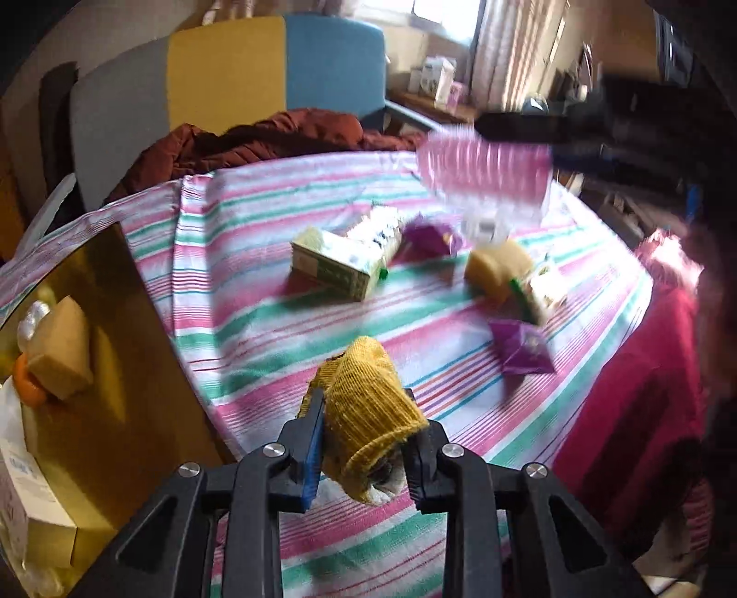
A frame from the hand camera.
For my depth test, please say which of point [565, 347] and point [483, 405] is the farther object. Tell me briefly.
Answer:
The more distant is point [565, 347].
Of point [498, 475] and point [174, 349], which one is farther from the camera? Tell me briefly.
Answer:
The farther one is point [174, 349].
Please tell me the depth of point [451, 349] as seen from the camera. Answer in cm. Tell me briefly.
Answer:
I'd estimate 21.8 centimetres.
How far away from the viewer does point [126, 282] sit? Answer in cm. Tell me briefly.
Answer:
About 20.9 centimetres.
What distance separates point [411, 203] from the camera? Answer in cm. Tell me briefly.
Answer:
35.3 centimetres or so.
